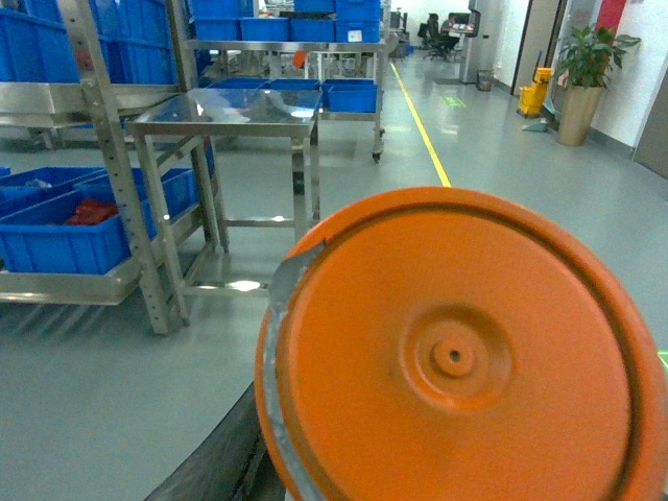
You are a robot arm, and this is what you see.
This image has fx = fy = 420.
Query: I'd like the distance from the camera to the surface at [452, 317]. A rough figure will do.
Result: 82 mm
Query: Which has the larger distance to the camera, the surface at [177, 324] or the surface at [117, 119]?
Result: the surface at [177, 324]
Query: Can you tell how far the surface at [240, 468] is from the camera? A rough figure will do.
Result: 70 mm
